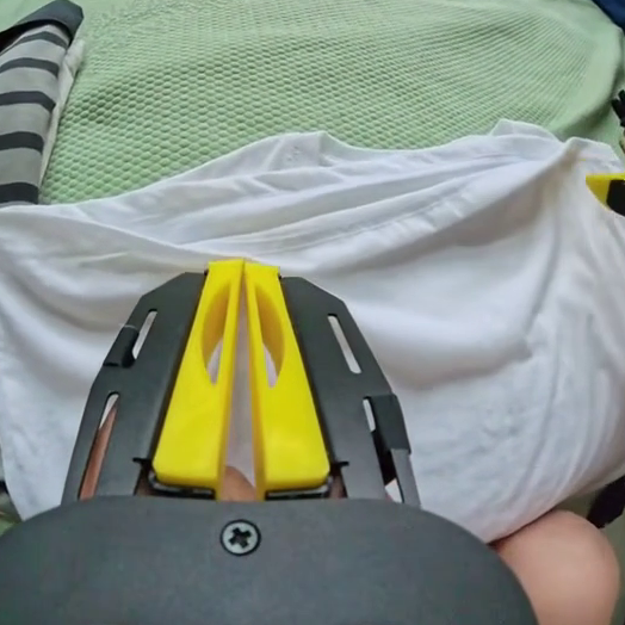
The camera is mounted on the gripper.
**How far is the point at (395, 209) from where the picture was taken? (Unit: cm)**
23.9

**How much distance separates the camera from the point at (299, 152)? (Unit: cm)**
23.1

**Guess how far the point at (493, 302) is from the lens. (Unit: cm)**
25.3

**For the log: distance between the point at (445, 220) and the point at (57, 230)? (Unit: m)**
0.284

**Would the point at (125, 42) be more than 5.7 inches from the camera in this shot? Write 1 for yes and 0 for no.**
1

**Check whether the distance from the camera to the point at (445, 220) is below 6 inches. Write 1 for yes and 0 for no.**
0

